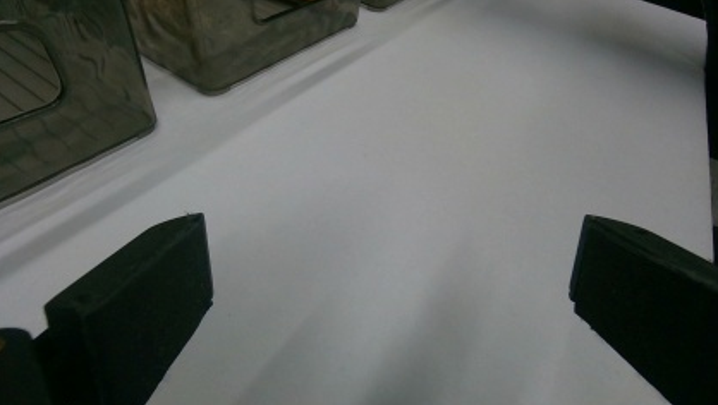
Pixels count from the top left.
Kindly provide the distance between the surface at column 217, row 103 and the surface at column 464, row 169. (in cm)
14.1 cm
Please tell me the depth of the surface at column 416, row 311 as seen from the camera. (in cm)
14.4 cm
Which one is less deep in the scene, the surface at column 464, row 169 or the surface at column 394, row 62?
The surface at column 464, row 169
